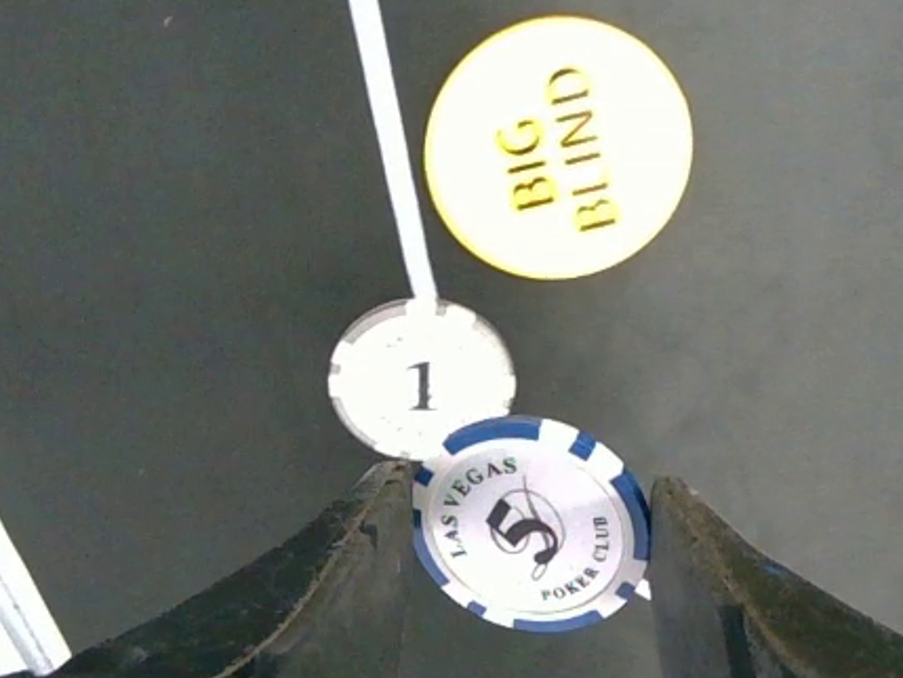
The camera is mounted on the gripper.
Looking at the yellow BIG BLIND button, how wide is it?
Roughly 2.0 inches
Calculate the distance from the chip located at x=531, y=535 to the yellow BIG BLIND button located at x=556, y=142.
Roughly 2.9 inches
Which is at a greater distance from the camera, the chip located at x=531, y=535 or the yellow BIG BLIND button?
The yellow BIG BLIND button
